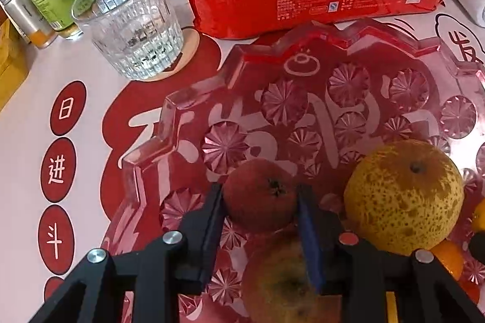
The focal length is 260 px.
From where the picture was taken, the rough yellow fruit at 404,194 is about 103 millimeters away.
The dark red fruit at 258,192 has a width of 30 millimeters.
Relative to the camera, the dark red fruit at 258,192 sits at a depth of 100 millimeters.
